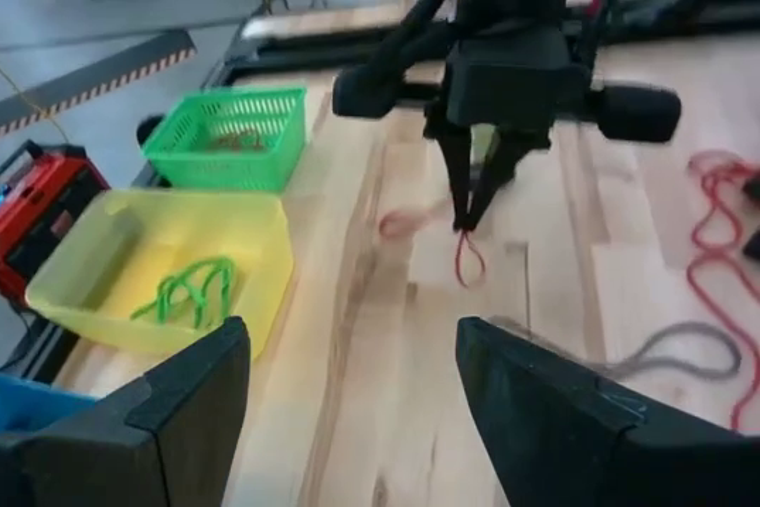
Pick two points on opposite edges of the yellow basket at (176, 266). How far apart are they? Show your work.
Actual size ≈ 20.0 cm
Edges: (39, 270), (291, 278)
Size in the image = √((291 − 39)² + (278 − 270)²) = 252 px
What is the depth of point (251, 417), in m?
0.32
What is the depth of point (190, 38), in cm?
287.8
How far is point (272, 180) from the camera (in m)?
0.44
